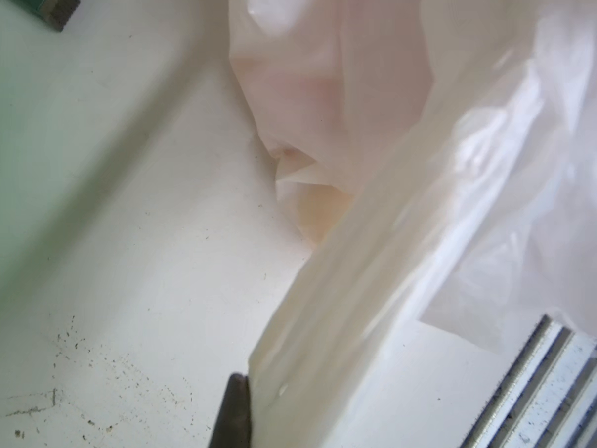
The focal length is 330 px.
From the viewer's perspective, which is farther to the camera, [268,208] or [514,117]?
[268,208]

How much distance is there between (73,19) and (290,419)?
0.28 metres

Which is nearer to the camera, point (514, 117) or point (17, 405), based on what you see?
point (514, 117)

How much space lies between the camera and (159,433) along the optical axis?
0.764ft

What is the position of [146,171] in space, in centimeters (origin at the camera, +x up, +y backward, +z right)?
(3.6, -22.7, -11.2)

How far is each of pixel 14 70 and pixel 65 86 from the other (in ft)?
0.12

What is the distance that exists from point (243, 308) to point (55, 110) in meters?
0.19

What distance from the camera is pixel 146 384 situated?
9.07 inches

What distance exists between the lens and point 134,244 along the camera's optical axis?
226 millimetres

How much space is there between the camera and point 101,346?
224 millimetres

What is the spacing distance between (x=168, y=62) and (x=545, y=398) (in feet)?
1.23

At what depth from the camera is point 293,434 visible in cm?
6.6

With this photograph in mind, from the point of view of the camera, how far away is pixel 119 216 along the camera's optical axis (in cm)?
22.4

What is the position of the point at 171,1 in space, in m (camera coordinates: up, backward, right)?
(0.156, -0.228, -0.096)

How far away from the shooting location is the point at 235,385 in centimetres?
8.6

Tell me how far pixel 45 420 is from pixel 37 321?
6.5cm

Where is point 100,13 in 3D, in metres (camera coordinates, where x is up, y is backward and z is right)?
(0.146, -0.218, -0.147)

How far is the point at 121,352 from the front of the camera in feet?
0.74

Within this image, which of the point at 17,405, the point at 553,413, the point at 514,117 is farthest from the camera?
the point at 553,413

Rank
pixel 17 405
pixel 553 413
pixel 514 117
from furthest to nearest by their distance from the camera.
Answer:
pixel 553 413, pixel 17 405, pixel 514 117

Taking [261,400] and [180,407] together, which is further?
[180,407]

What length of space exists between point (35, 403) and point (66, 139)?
0.18 metres

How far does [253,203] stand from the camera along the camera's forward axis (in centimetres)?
24.2
